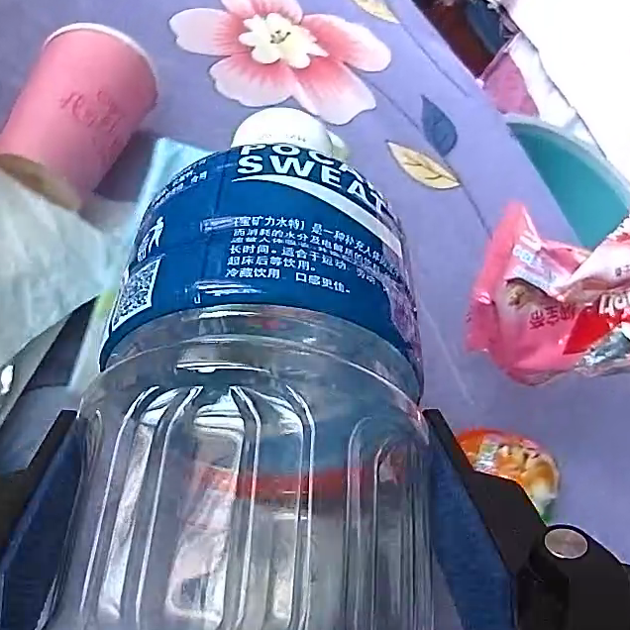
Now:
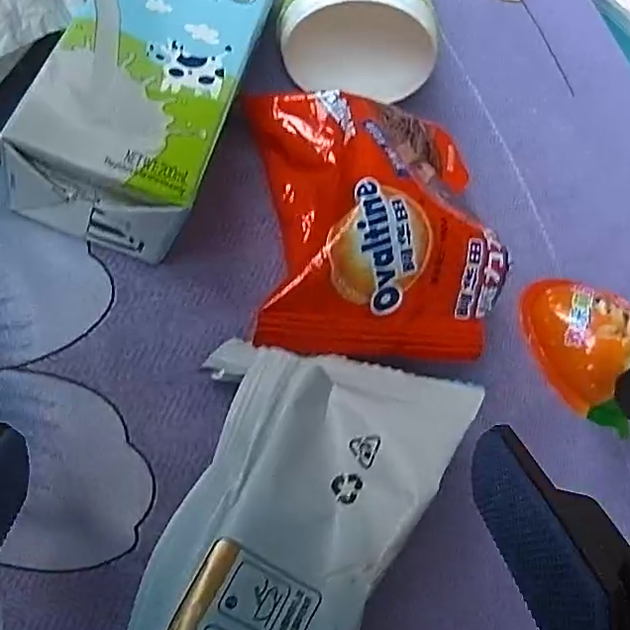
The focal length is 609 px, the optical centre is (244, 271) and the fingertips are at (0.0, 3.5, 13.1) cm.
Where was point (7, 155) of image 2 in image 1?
[65, 380]
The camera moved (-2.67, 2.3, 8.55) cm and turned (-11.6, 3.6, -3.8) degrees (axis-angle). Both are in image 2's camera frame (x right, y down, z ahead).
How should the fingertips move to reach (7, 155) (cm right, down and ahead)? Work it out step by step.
Match in image 1: (65, 380)
Lens distortion: too large to triangulate
Estimated depth ≈ 13.7 cm
Right of the camera ≈ -5.7 cm
Down from the camera ≈ -2.8 cm
From the fingertips = (right, down, depth) − fingertips = (-5.7, -2.8, 13.7) − (0.0, 3.5, 13.1) = (-5.7, -6.3, 0.6) cm
Between the fingers? no
